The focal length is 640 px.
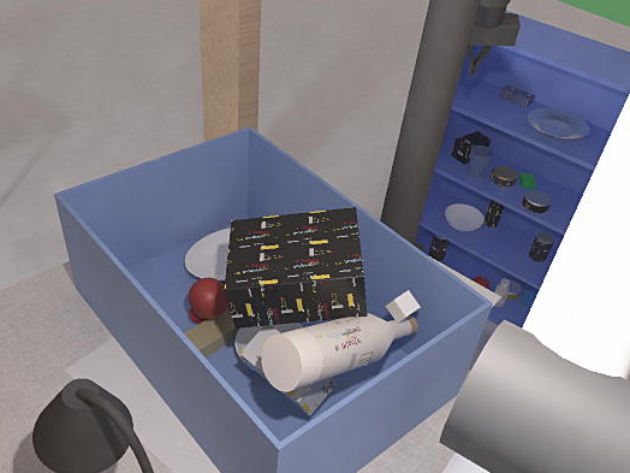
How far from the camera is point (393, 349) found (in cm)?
113.8

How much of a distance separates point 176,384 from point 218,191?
478mm

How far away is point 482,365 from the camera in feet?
0.924

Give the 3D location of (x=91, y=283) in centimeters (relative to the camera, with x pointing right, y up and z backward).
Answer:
(-38.1, -8.0, -108.3)

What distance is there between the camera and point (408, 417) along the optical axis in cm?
96.5

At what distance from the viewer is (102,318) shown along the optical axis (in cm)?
111.8

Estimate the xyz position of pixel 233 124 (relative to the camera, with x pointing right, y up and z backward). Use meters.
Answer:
(-0.310, 0.424, -2.452)

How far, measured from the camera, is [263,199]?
1.317m

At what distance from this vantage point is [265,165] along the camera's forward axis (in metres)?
1.265

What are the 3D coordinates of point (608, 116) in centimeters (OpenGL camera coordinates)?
(91.2, 37.2, -202.6)

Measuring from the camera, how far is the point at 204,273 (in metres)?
1.217

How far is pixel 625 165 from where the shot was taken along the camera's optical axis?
33.7 cm

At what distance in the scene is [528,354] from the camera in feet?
0.933
